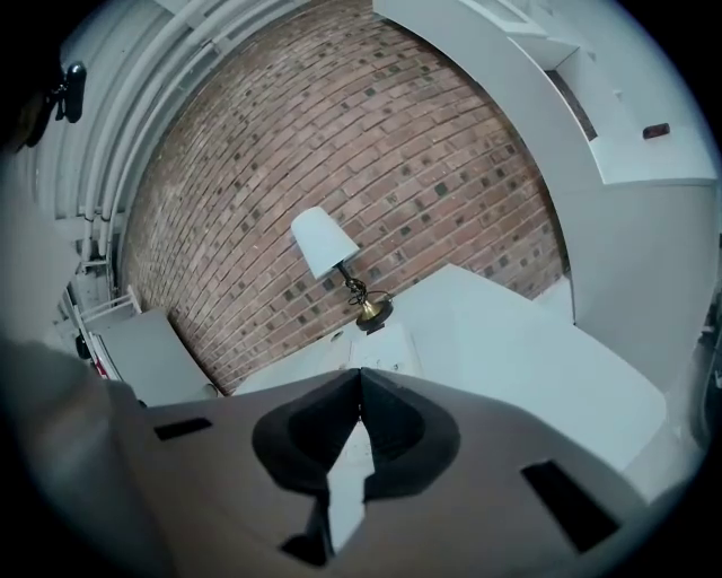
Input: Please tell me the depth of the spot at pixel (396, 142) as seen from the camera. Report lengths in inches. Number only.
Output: 18.5
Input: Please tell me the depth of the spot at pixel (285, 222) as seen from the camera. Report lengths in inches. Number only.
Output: 23.0
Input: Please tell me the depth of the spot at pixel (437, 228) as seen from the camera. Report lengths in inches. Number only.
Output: 21.2
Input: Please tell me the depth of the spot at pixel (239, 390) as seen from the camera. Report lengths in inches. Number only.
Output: 27.5
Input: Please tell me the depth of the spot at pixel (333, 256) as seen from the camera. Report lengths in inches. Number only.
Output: 16.8
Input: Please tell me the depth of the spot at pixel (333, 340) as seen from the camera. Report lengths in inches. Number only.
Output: 23.4
